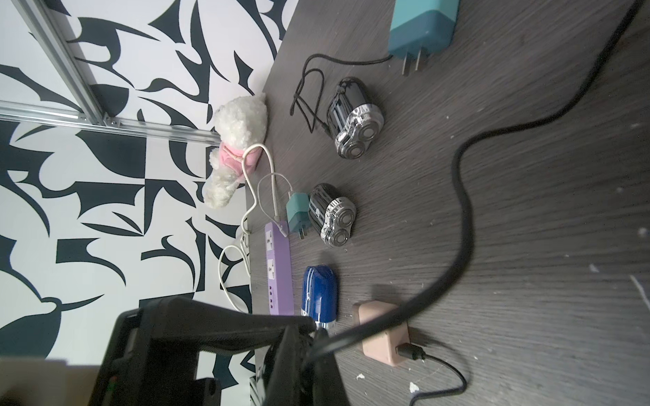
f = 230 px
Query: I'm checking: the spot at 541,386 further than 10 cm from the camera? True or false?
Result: true
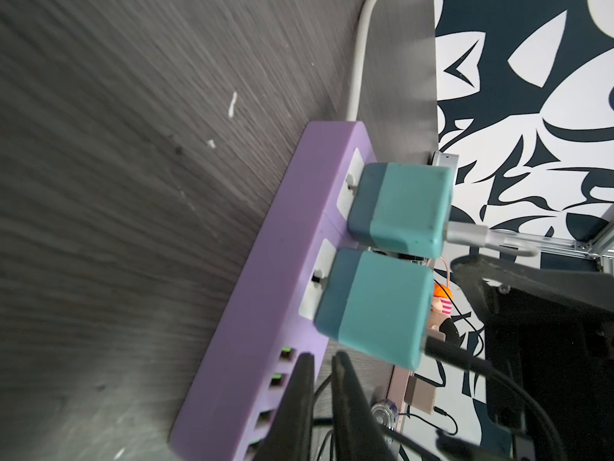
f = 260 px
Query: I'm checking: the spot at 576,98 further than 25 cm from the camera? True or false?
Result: true
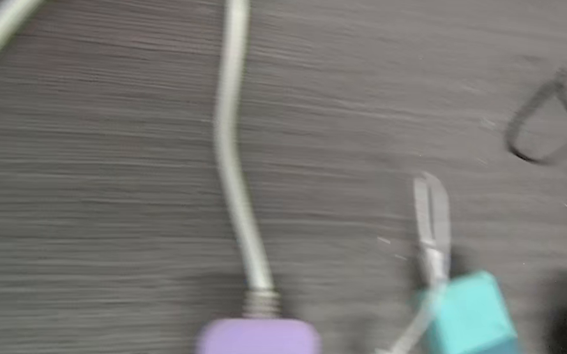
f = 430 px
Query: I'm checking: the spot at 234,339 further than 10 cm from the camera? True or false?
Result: true
